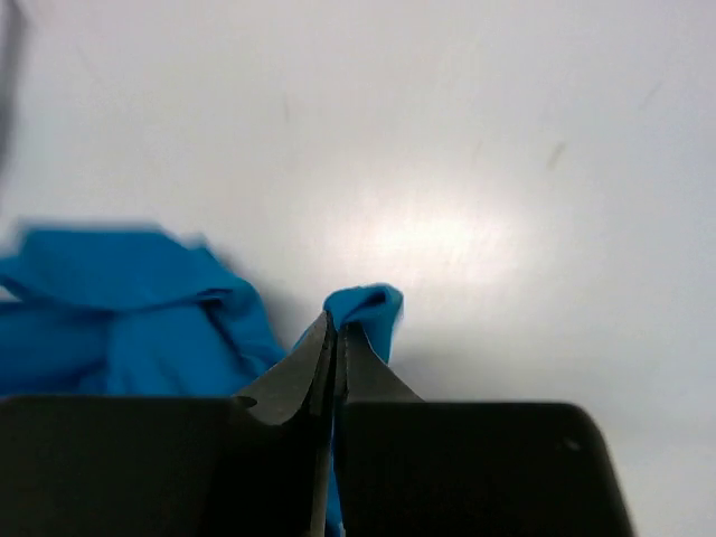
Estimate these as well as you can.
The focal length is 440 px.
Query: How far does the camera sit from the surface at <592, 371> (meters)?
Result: It's roughly 0.301 m from the lens.
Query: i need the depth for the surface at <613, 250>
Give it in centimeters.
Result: 30.6 cm from the camera.
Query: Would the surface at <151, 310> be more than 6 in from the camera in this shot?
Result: Yes
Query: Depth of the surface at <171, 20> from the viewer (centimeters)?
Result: About 38.1 cm.
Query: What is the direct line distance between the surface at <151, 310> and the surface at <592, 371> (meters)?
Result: Just about 0.307 m.
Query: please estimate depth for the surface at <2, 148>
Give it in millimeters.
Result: That's 398 mm.
